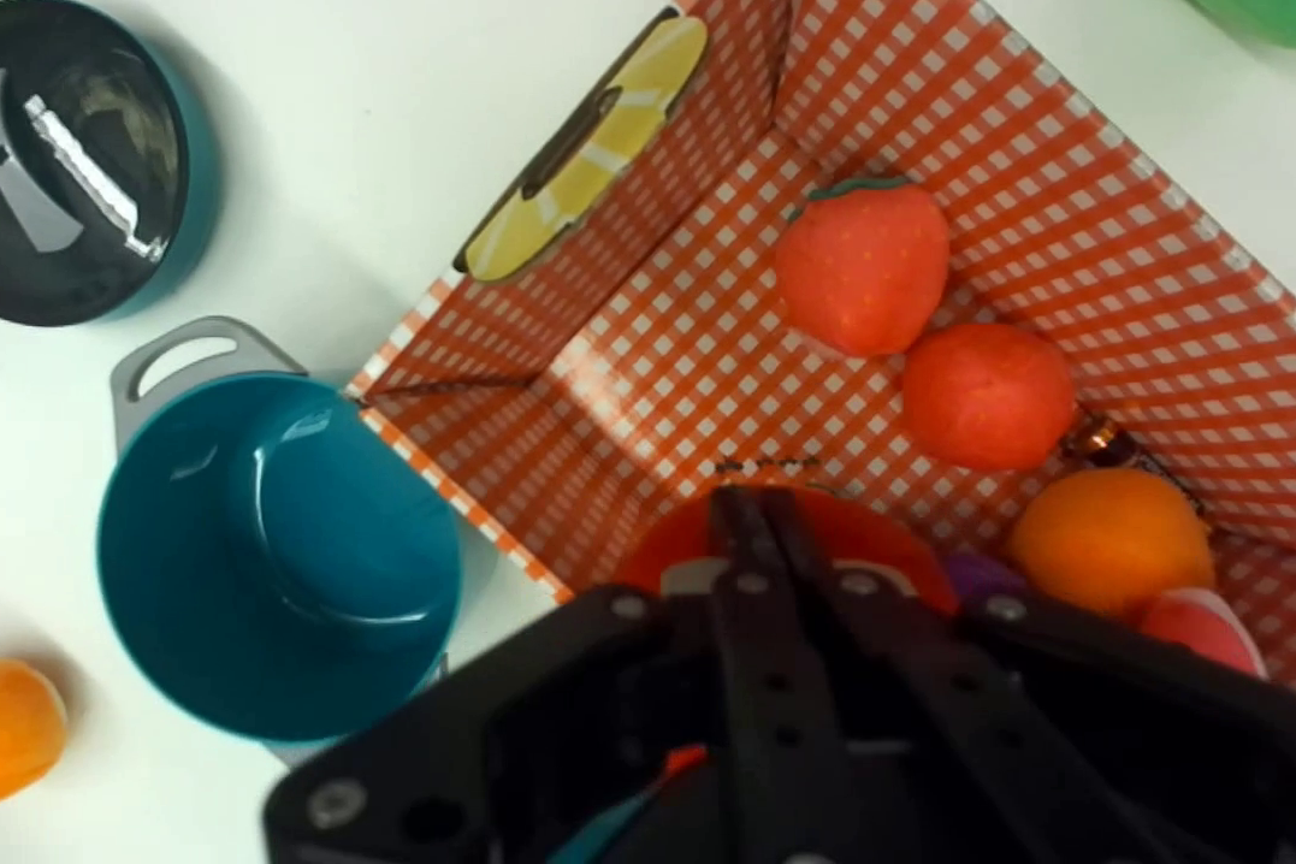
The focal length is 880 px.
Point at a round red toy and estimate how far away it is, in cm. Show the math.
Location: (987, 374)
Edge pixels: (903, 397), (1075, 397)
Apparent size = 1075 − 903 = 172 px
Actual size ≈ 5.1 cm
Distance = focal length × actual size / apparent size = 880 × 5.1 / 172 = 26.1 cm
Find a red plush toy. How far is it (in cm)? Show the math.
Location: (858, 258)
Edge pixels: (860, 179), (860, 356)
Apparent size = 356 − 179 = 177 px
Actual size ≈ 5.4 cm
Distance = focal length × actual size / apparent size = 880 × 5.4 / 177 = 26.8 cm
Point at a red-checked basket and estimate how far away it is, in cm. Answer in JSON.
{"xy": [586, 378], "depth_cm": 32.3}
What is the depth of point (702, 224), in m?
0.311
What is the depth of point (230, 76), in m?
0.329
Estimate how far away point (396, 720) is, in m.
0.099
